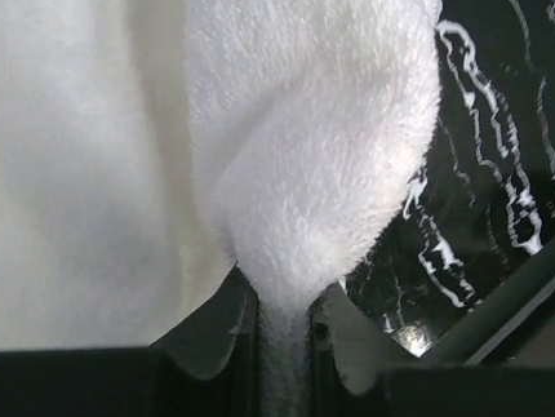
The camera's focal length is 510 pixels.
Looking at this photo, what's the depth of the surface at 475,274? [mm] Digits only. 267
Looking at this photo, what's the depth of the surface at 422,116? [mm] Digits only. 123
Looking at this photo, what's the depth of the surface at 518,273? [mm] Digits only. 283
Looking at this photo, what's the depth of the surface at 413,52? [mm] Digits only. 122
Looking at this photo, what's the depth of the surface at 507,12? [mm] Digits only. 261
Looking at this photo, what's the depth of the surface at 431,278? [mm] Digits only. 254
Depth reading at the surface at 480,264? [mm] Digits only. 268
